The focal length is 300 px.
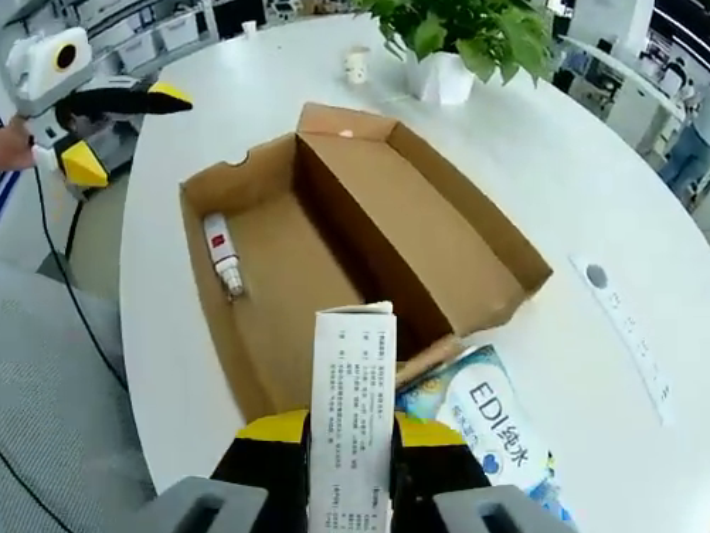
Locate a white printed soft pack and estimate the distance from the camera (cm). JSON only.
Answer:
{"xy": [355, 360], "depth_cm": 9.3}

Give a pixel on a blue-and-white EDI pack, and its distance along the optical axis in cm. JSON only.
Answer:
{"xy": [486, 424], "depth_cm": 17.6}

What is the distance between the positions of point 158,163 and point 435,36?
1.772ft

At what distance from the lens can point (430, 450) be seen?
0.247ft

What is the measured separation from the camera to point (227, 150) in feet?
1.52

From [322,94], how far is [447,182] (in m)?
0.38

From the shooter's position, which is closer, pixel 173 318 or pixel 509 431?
pixel 509 431

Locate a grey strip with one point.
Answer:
(622, 312)

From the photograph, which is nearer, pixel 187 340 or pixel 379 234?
pixel 379 234

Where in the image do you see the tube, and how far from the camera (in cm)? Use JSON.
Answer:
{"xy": [224, 255], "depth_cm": 30.6}

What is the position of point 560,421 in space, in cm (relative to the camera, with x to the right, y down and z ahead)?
(21.1, 15.7, 22.2)

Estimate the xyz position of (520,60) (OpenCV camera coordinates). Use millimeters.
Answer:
(286, -358, 365)

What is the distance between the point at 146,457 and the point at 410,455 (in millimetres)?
306

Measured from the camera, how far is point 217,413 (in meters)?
0.24

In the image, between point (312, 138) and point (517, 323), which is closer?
point (517, 323)

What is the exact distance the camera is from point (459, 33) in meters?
0.36

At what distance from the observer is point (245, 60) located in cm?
77.4

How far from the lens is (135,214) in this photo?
0.40 metres

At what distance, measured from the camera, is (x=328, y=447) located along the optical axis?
0.272 feet

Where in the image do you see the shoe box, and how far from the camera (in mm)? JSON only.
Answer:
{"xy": [352, 240], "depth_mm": 308}

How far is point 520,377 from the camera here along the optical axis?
25.2 centimetres

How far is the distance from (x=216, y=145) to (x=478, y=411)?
0.56 meters
